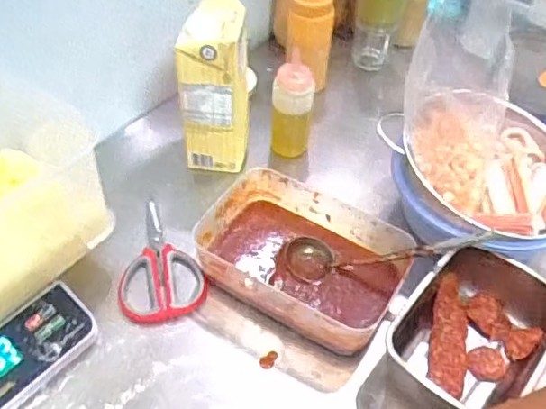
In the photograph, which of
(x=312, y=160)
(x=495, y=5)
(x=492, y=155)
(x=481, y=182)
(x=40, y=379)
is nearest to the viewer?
(x=40, y=379)

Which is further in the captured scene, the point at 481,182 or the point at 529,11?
the point at 529,11

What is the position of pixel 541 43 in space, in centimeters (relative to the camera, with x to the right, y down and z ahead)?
(41.7, -25.0, 86.9)

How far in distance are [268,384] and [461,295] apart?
0.241 meters

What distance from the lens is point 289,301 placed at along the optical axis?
55.3 cm

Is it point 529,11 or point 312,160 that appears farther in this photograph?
point 529,11

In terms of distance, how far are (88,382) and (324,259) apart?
0.277m

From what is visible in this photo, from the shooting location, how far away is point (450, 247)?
21.99 inches

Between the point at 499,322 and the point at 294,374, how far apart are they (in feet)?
0.748

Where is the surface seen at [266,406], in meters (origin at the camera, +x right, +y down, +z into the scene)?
(-0.007, 0.195, 0.539)

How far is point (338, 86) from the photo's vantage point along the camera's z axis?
86.5 cm

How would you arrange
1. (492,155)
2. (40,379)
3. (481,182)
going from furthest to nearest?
(492,155) > (481,182) > (40,379)

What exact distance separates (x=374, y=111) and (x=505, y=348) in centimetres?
41.6

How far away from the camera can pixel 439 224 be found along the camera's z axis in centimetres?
60.0

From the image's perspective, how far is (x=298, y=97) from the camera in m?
0.713

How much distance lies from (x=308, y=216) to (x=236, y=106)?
0.523 ft

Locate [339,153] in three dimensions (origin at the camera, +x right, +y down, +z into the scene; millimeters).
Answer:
(96, -73, 805)

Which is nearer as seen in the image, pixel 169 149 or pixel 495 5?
pixel 169 149

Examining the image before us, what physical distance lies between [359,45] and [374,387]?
0.566m

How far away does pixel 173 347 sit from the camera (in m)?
0.578

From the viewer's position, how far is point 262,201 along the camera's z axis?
0.686 metres

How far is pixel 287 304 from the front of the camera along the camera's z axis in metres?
0.562

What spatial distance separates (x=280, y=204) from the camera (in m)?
0.677
